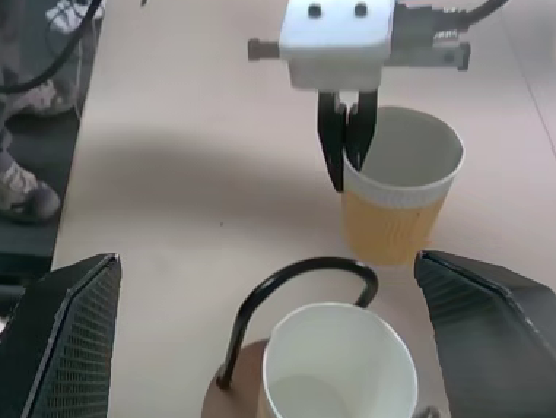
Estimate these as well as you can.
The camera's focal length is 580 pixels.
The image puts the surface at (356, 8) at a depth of 245 mm.
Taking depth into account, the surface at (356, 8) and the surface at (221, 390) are 222 mm apart.
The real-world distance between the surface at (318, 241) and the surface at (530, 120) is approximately 245 mm.
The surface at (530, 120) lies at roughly 528 mm from the camera.
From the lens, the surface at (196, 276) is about 385 mm away.
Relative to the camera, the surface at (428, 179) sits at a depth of 384 mm.
